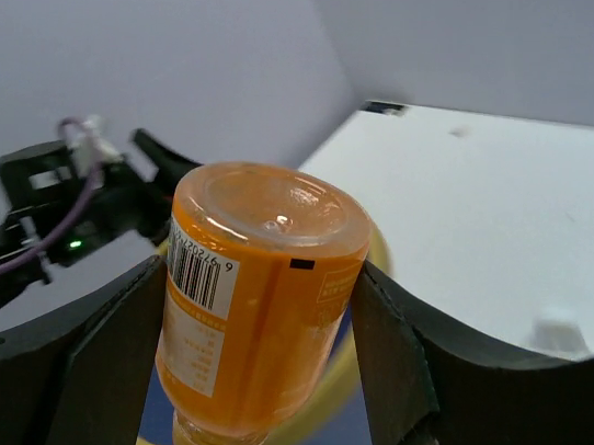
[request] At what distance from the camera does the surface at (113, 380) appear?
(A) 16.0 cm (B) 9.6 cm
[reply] B
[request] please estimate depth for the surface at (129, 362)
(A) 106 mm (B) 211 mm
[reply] A
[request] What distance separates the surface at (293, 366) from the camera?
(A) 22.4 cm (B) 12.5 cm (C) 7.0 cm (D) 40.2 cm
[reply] B
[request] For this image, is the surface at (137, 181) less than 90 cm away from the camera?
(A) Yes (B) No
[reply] A
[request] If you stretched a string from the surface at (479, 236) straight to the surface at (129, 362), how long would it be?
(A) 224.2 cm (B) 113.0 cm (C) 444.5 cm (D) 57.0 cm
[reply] D
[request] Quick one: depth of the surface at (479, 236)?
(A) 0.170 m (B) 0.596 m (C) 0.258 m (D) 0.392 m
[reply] B
